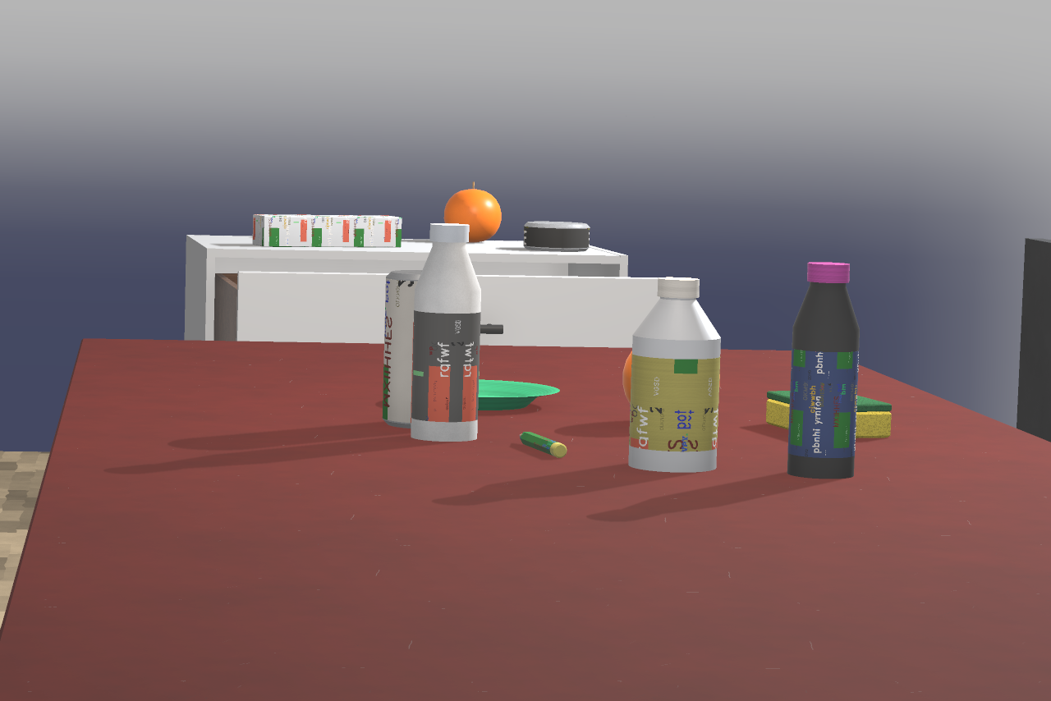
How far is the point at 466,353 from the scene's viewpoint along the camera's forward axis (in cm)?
212.0

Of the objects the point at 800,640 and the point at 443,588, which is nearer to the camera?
the point at 800,640

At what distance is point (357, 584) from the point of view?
150.1 centimetres

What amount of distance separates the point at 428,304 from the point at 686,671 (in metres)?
0.85

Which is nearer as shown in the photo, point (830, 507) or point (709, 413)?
point (830, 507)

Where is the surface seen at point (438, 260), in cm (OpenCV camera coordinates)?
(-6.6, -6.9, 211.8)

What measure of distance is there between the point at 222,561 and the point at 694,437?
0.52 meters

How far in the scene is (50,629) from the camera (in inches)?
53.37

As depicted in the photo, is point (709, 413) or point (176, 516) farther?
point (709, 413)

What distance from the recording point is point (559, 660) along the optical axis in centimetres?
131.7

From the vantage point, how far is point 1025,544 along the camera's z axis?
1.71 meters

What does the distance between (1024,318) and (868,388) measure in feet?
1.53

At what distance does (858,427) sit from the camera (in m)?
2.22

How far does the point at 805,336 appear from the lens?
1971 millimetres

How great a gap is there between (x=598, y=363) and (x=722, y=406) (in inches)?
14.64

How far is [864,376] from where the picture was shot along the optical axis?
107.08 inches

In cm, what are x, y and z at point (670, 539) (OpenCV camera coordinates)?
(8.8, 11.5, 168.4)
